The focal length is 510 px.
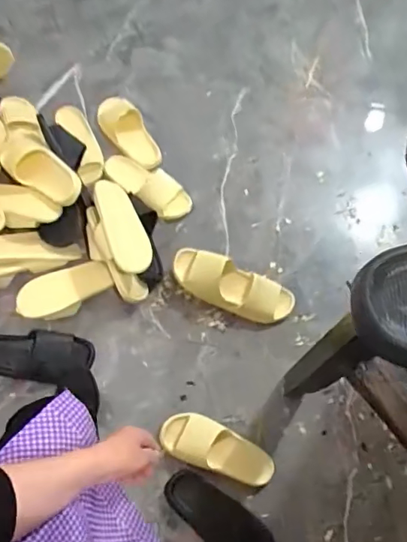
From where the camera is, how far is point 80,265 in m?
1.27

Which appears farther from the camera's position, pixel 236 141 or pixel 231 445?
pixel 236 141

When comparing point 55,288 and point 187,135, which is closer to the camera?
point 55,288

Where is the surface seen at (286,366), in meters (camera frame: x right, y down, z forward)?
(0.202, 0.233, 1.241)

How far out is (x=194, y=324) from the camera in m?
1.26

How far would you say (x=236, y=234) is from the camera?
4.780ft

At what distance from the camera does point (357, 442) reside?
46.29 inches

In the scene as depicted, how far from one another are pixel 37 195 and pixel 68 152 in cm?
13.8

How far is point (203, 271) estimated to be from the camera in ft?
4.13

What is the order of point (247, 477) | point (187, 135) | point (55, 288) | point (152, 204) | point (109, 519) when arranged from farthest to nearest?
point (187, 135), point (152, 204), point (55, 288), point (247, 477), point (109, 519)

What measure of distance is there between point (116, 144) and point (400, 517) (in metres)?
1.20

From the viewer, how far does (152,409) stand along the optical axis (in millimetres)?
1167

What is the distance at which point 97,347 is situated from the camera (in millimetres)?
1217

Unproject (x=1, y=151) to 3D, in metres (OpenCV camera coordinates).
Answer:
(-0.519, -0.307, 1.309)

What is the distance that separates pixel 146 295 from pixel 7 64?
87.9cm

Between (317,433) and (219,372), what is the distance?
0.27 meters

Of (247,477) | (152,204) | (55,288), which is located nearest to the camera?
(247,477)

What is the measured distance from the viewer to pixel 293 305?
1.32 metres

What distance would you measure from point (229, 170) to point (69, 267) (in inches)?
23.49

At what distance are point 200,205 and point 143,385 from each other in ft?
1.73

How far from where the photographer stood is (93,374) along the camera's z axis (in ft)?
3.85

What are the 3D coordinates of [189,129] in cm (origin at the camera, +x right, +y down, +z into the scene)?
(-4.3, -42.2, 156.5)

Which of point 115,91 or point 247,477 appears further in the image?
point 115,91
